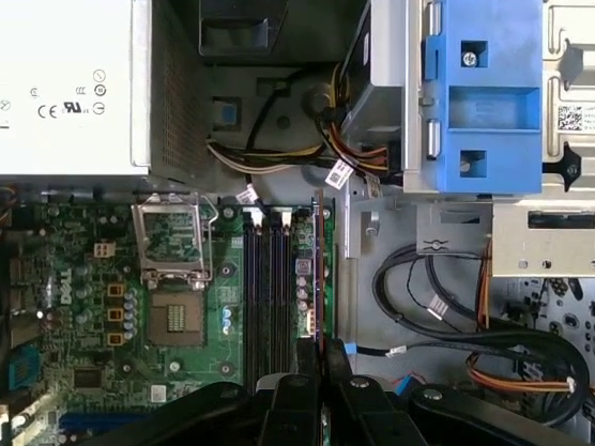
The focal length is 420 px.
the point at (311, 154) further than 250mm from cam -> Yes.
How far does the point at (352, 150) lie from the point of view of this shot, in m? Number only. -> 0.29
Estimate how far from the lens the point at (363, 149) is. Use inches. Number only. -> 12
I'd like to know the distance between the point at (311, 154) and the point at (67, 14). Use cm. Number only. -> 18
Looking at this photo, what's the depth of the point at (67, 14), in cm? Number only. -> 17
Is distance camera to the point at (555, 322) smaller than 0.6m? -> Yes.
